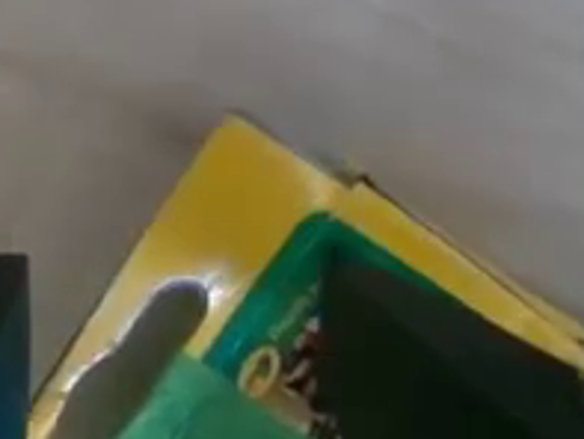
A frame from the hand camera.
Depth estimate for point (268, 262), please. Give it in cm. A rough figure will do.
Estimated at 11 centimeters.
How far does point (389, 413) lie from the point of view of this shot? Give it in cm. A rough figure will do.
Estimated at 9 centimeters.
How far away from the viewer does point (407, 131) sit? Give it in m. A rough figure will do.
Around 0.12 meters.
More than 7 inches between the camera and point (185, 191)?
No
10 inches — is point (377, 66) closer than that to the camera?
Yes
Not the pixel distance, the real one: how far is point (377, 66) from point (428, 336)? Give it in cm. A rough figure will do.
My estimate is 4 centimeters.
